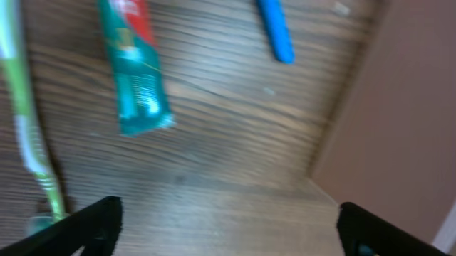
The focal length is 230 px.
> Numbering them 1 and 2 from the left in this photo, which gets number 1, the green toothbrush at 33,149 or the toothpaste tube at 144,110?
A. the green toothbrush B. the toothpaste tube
A
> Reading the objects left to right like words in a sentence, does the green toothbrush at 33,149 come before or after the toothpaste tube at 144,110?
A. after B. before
B
